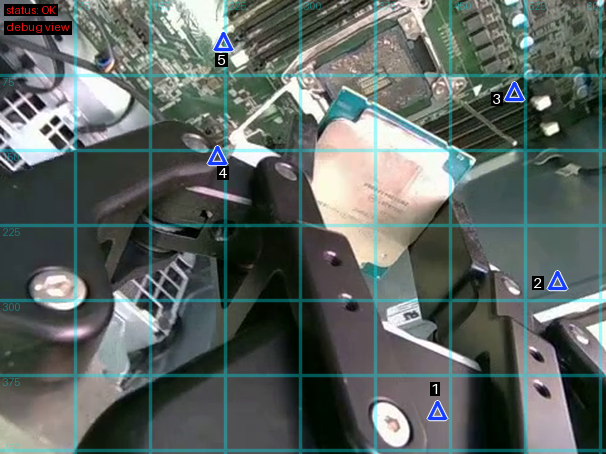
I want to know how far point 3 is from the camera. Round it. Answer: About 0.31 metres.
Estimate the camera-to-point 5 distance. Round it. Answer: About 0.29 metres.
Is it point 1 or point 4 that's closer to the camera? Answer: Point 1.
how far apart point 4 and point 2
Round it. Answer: About 0.21 metres.
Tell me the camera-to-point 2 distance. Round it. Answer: About 0.24 metres.
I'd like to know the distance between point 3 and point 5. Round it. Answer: About 0.18 metres.
